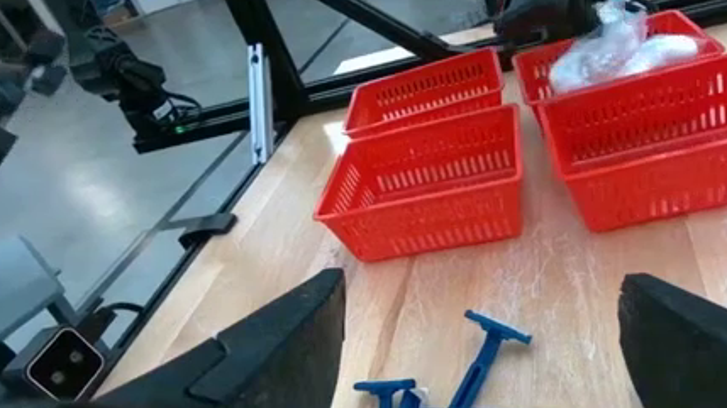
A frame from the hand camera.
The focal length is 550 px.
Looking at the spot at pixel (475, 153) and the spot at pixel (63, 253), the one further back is the spot at pixel (63, 253).
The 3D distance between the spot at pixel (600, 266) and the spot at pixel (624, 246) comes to 2 centimetres.
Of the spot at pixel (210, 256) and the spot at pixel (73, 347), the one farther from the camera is the spot at pixel (210, 256).
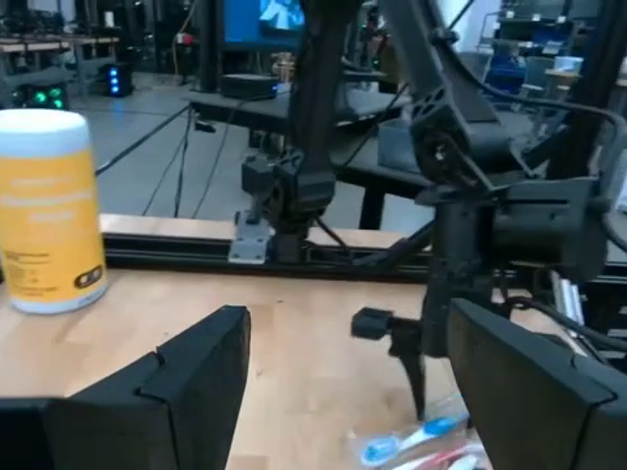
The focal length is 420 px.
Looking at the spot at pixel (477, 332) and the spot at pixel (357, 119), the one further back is the spot at pixel (357, 119).
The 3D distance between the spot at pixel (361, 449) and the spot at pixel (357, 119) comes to 80 centimetres.
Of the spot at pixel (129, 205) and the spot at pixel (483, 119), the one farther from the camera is the spot at pixel (129, 205).
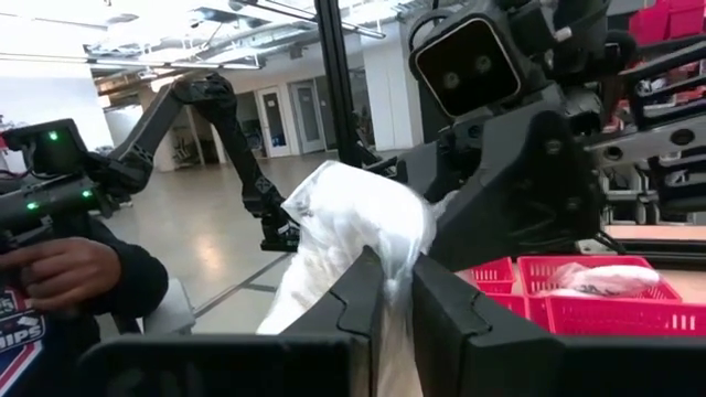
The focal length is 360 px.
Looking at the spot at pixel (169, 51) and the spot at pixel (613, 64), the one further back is the spot at pixel (169, 51).
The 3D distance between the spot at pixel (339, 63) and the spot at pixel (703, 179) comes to 60 centimetres.
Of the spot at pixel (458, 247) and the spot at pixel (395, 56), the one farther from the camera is the spot at pixel (395, 56).
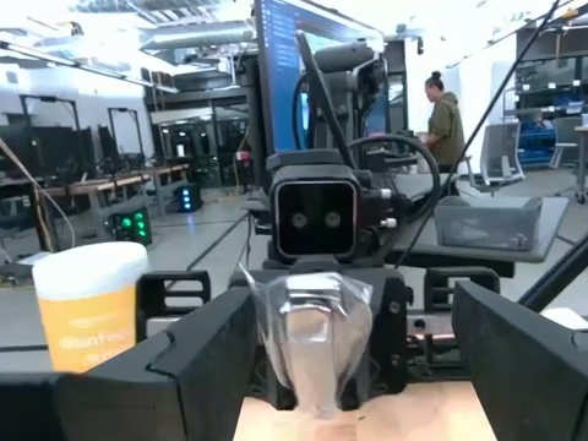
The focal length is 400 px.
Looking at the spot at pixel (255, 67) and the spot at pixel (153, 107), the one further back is the spot at pixel (153, 107).
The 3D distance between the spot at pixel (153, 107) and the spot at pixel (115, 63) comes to 74 centimetres.
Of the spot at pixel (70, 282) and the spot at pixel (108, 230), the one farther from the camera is the spot at pixel (108, 230).
